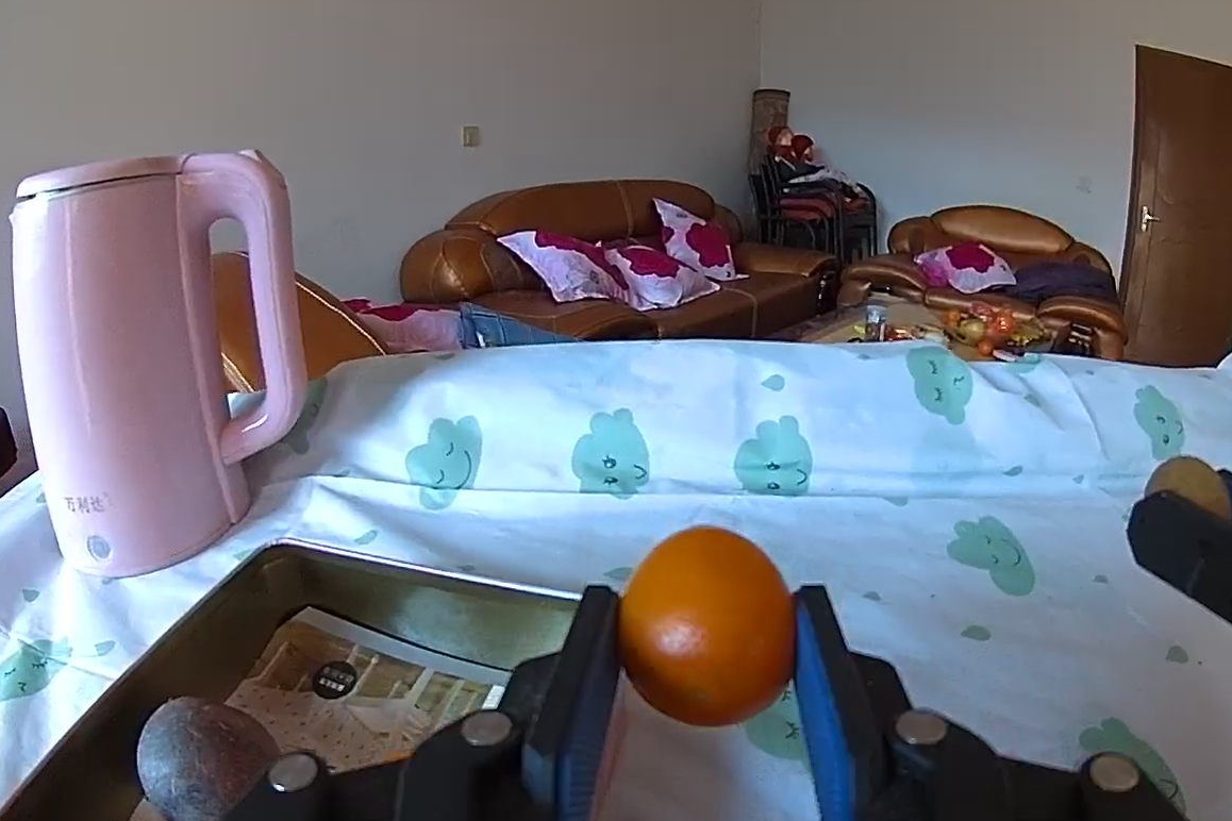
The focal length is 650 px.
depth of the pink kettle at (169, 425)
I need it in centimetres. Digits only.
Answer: 25.5
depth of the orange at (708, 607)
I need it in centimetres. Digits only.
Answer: 10.7
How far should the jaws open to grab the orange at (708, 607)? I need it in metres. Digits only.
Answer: 0.030
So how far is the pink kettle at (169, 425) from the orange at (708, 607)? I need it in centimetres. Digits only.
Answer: 31.8
